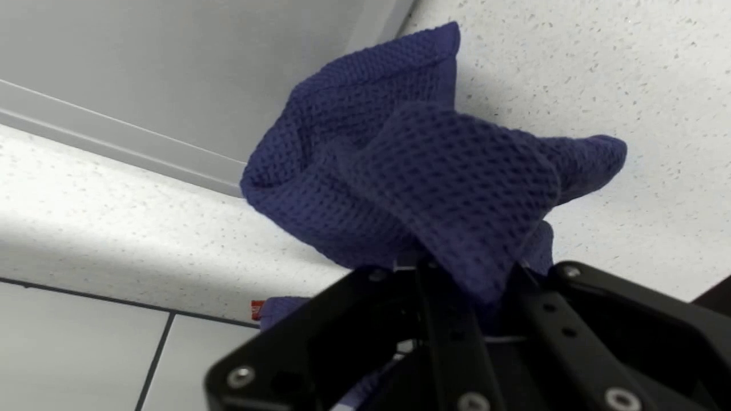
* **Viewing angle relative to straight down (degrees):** 41
